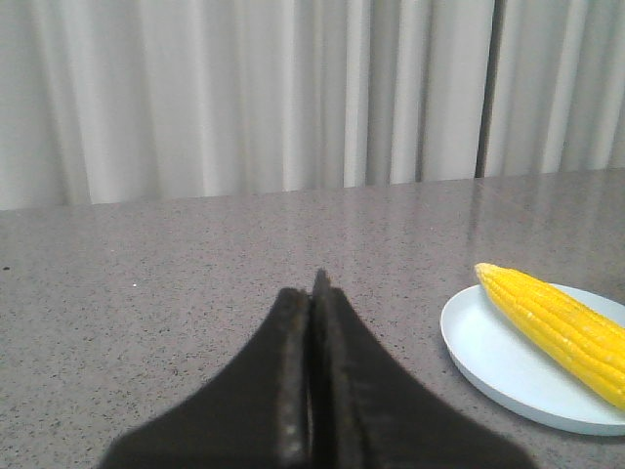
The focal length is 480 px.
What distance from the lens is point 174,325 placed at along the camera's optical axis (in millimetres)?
450

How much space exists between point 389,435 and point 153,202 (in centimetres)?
76.5

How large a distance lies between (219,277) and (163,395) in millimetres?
185

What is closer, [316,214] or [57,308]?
[57,308]

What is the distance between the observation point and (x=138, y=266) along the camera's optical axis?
1.852 ft

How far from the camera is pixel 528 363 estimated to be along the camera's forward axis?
387 millimetres

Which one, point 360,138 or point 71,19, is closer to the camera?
point 71,19

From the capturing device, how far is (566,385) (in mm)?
364

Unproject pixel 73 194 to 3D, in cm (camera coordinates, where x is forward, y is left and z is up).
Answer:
(77.8, 38.6, 2.9)

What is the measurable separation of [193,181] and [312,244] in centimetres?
27.9

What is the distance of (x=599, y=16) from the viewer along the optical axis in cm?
81.6

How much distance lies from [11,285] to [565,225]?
0.687 metres

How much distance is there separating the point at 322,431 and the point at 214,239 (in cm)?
55.9

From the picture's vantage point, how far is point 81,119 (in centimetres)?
72.0

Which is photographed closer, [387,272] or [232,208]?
[387,272]

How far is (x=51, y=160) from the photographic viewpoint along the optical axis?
752 mm

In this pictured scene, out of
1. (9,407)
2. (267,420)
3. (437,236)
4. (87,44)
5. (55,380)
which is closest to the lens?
(267,420)

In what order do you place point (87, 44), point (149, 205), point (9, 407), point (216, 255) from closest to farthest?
1. point (9, 407)
2. point (216, 255)
3. point (87, 44)
4. point (149, 205)

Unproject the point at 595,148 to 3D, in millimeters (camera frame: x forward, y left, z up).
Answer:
(917, -535, 123)

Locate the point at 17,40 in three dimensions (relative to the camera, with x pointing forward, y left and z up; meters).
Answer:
(0.679, 0.417, 0.243)

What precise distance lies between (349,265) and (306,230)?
11.9 cm

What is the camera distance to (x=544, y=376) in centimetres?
37.4

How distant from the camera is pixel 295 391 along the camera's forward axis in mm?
74
